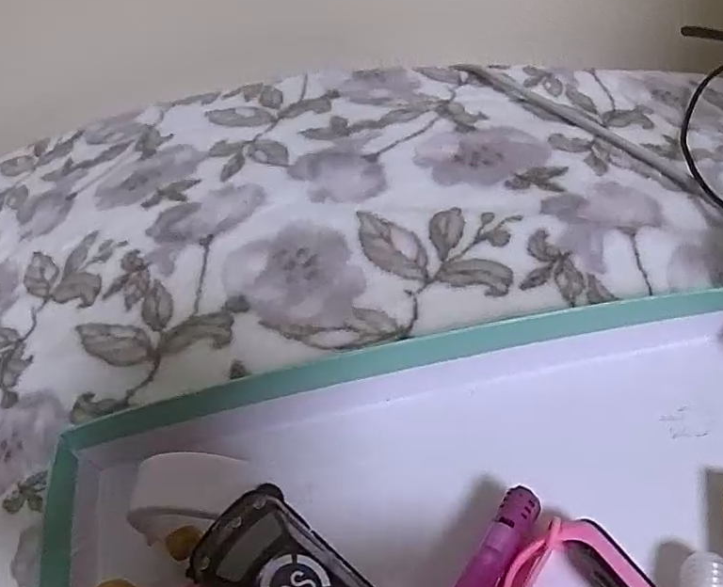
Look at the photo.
distance from the surface at [278, 198] to the surface at [154, 509]	20 cm
more distant of the surface at [154, 509] / the surface at [425, 428]	the surface at [425, 428]
the surface at [278, 198] camera range	32 cm
the surface at [50, 402] depth estimate	25 cm
estimated depth of the surface at [355, 380]	21 cm
